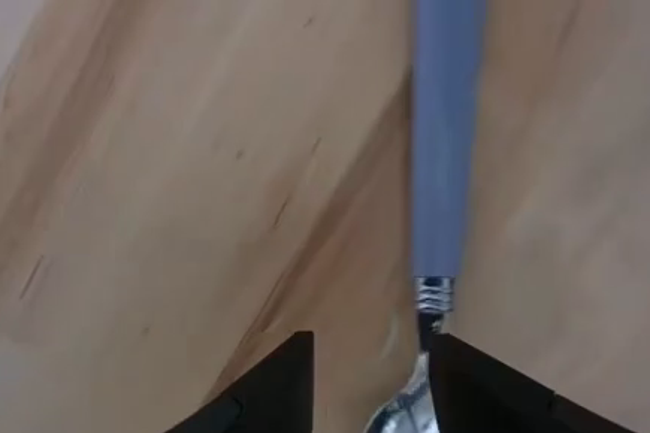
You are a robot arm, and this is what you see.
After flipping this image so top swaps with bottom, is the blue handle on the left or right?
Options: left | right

right

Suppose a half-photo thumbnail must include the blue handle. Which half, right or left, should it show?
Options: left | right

right

